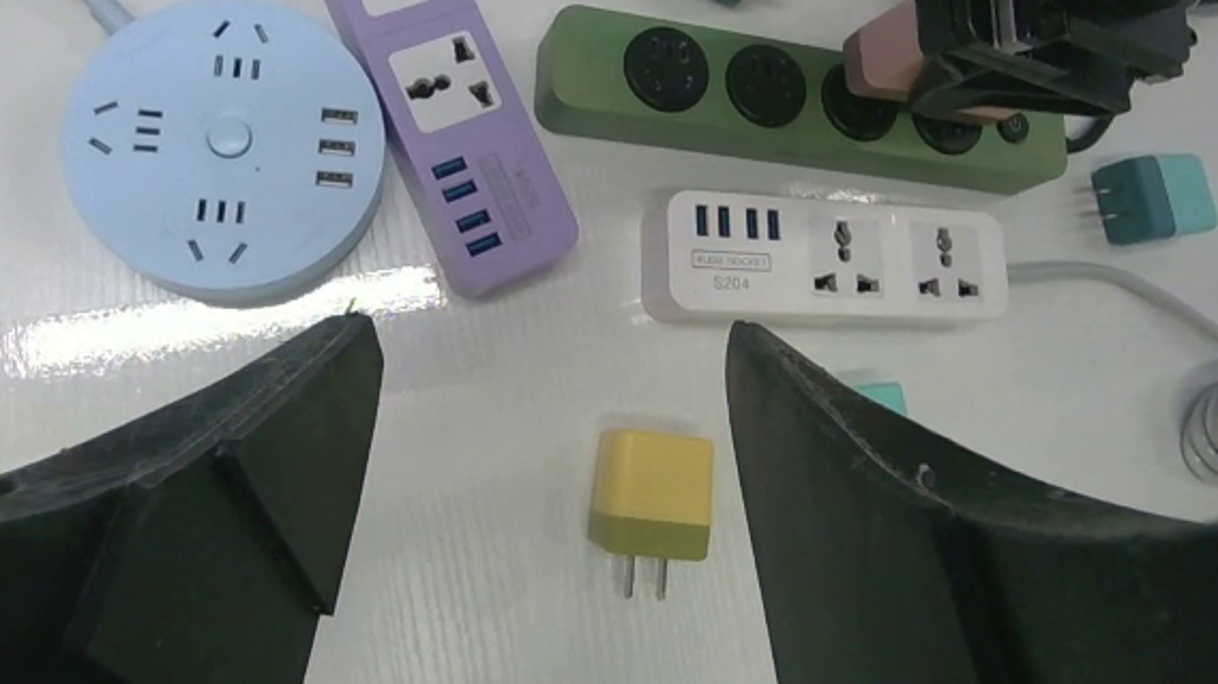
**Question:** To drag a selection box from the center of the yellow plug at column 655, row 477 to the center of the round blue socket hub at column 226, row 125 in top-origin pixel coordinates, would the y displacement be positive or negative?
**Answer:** negative

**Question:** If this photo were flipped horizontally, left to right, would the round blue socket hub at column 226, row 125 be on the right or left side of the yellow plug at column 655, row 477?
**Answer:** right

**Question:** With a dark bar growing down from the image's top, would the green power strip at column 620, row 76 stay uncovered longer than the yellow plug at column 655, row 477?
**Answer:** no

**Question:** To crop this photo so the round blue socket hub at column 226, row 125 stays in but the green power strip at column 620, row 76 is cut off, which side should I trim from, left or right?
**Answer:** right

